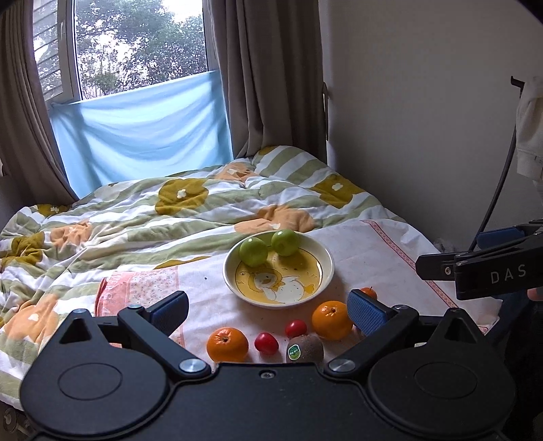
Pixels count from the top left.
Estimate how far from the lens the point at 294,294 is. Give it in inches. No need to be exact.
In camera coordinates, the point at 294,294 has a depth of 17 inches.
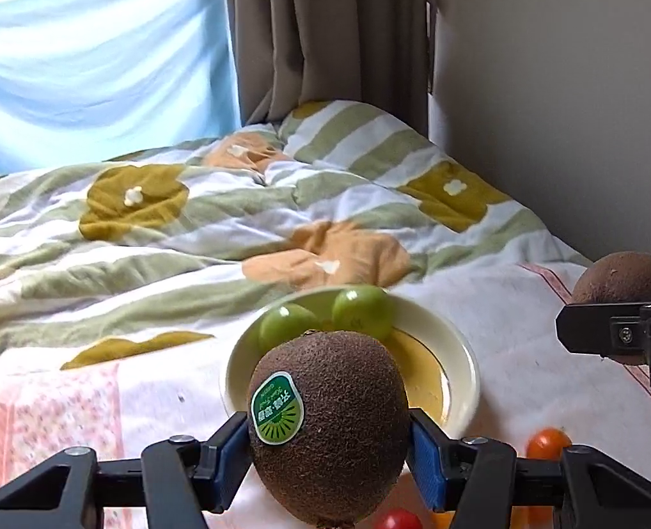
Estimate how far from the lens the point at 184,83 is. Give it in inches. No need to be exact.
In camera coordinates, the point at 184,83 has a depth of 56 inches.
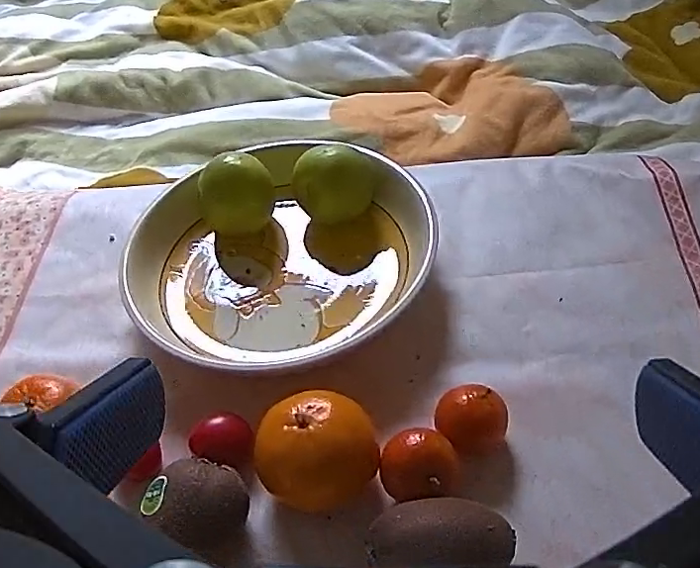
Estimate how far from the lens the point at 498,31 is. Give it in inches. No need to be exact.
In camera coordinates, the point at 498,31 has a depth of 37 inches.
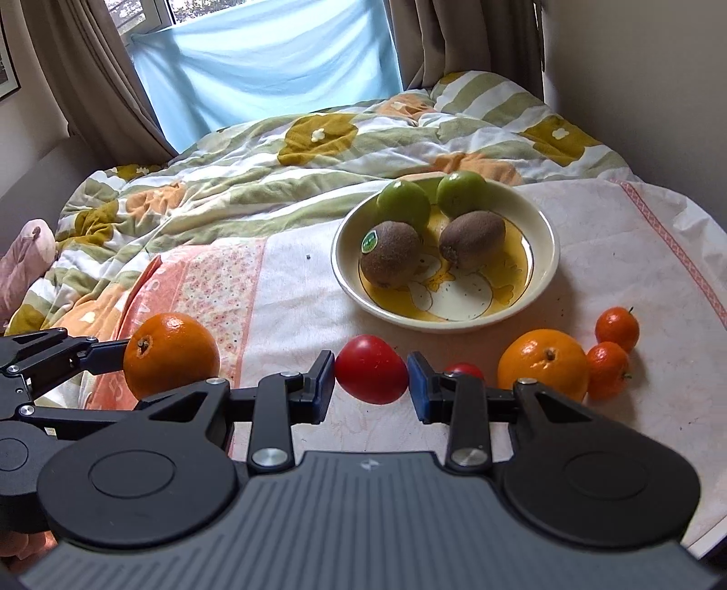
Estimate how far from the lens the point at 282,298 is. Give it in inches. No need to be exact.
In camera coordinates, the point at 282,298 has a depth of 13 inches.
